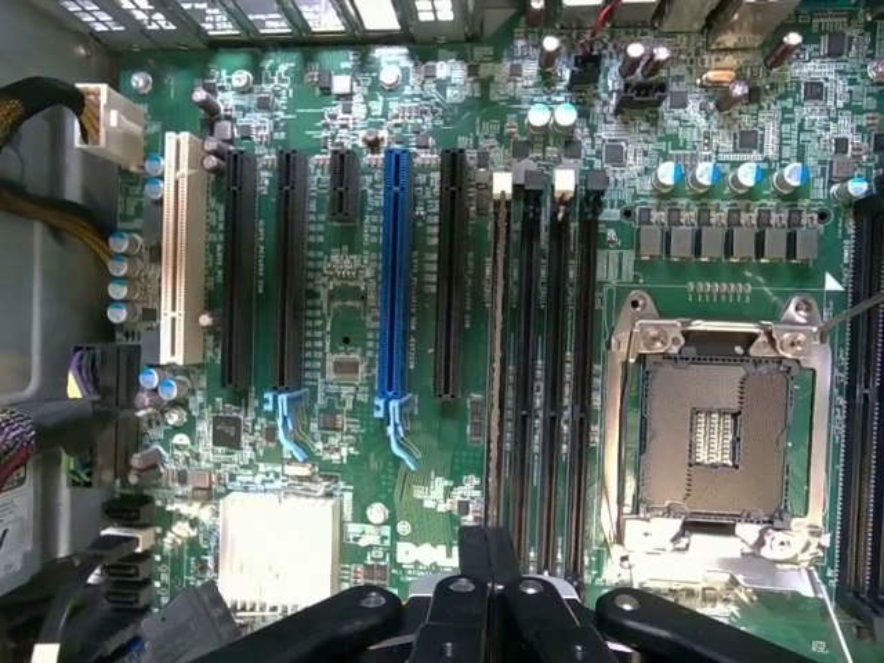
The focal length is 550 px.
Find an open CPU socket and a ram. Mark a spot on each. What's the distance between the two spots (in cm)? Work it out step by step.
Open CPU socket: at (718, 442), depth ≈ 19.5 cm
Ram: at (497, 347), depth ≈ 20.1 cm
Offset in the image plane ≈ 8.6 cm
Depth offset = 20.1 − 19.5 = 0.6 cm
Distance = √(offset in the image plane² + depth offset²) = √(8.6² + 0.6²) = 8.6 cm
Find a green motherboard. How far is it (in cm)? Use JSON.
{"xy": [346, 359], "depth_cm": 21.0}
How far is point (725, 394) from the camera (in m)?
0.193
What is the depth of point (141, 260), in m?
0.216
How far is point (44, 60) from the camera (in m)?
0.192
